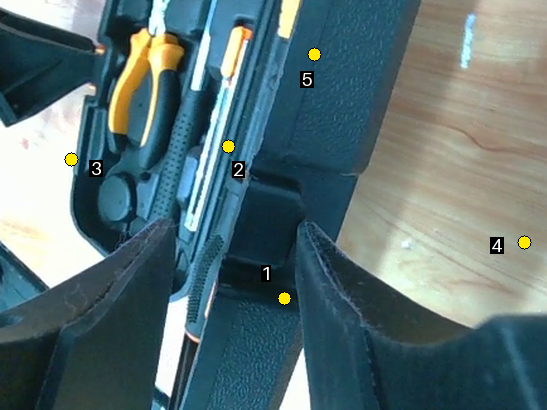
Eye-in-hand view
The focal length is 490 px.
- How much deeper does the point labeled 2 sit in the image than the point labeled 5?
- Something like 15.5 cm.
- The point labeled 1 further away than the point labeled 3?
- no
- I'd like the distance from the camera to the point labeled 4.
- 23.1 cm from the camera.
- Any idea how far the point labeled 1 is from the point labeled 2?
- I get 15.3 cm.
